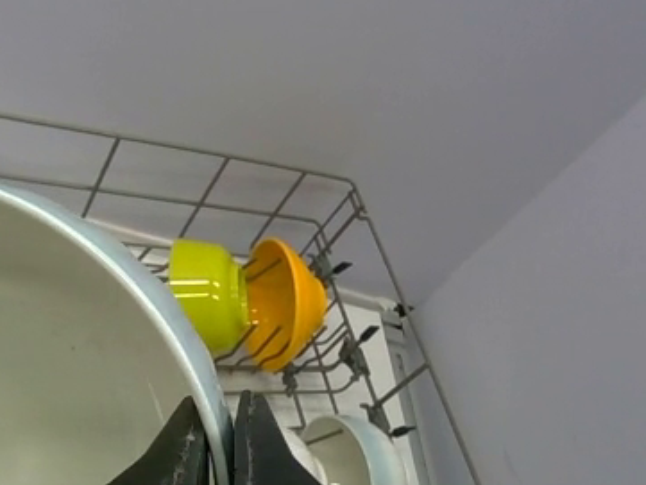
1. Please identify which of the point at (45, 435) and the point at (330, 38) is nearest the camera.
The point at (45, 435).
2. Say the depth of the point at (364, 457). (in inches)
21.2 in.
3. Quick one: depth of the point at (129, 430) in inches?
6.8 in.
